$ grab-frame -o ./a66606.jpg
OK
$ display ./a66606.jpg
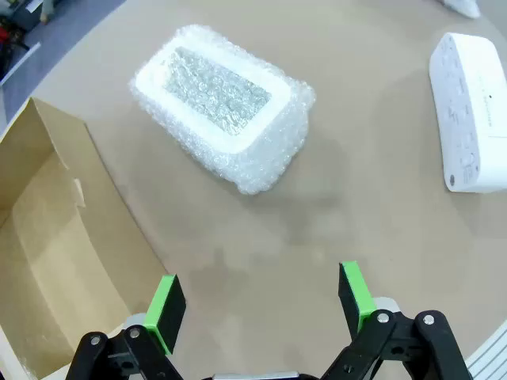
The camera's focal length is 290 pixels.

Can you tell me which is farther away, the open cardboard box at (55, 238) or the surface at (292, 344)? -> open cardboard box at (55, 238)
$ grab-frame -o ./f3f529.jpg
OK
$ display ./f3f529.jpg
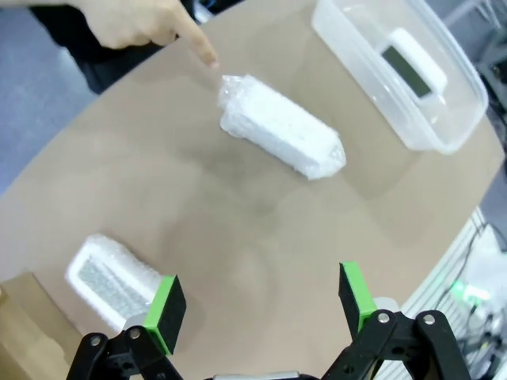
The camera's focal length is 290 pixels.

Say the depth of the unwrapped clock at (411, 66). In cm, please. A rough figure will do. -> 40
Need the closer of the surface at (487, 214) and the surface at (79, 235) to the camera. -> surface at (79, 235)
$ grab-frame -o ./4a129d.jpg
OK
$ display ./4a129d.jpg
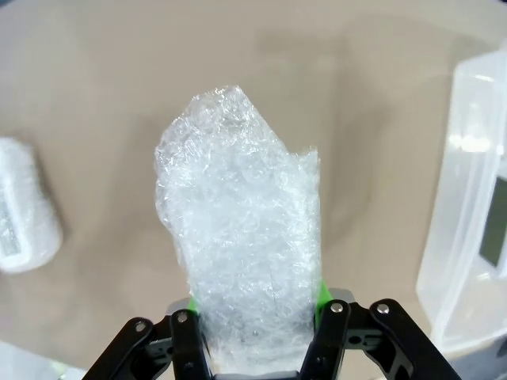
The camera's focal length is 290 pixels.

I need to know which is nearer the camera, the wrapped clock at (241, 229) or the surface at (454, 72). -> wrapped clock at (241, 229)
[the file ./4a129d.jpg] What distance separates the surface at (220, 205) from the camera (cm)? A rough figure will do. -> 10
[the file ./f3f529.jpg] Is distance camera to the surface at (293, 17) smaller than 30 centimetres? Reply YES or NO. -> NO
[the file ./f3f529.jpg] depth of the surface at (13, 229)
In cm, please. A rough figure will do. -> 35
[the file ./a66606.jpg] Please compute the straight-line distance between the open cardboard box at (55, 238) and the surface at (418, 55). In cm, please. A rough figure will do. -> 45
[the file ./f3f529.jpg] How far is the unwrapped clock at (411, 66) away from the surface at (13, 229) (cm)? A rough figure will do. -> 72
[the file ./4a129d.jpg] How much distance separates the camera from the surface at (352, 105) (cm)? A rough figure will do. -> 25
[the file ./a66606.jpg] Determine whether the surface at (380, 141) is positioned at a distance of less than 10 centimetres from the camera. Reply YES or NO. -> NO
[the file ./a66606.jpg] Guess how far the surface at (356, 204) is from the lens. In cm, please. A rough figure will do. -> 24
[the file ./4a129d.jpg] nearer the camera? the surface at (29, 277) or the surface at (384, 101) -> surface at (384, 101)
